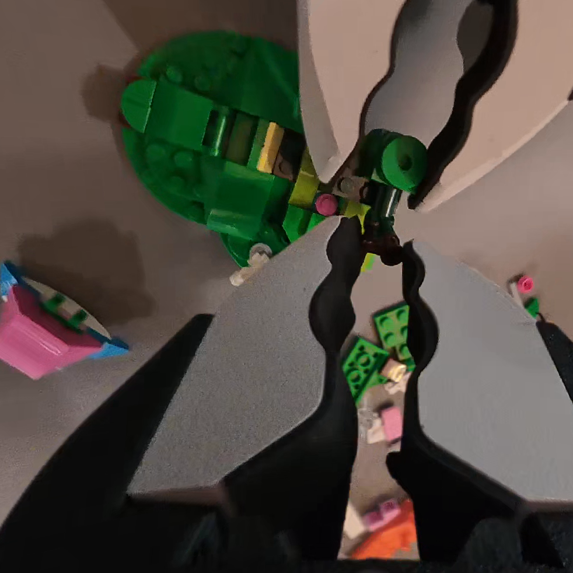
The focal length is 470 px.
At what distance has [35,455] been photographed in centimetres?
18.9

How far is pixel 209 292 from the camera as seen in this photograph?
0.602 feet

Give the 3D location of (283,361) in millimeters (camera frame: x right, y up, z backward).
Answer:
(0, -13, -86)

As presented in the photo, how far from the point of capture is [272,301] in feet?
0.329

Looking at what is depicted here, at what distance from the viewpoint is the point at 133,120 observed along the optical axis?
151 mm

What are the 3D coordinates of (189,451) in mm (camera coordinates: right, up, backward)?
(-13, -24, -73)

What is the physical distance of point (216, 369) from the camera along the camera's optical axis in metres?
0.086

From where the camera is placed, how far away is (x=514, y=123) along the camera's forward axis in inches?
4.67

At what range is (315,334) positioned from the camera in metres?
0.091

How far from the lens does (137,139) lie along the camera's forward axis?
161mm

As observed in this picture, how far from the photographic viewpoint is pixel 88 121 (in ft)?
0.531

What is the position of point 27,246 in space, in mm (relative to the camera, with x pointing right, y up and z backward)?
(-79, 13, -170)
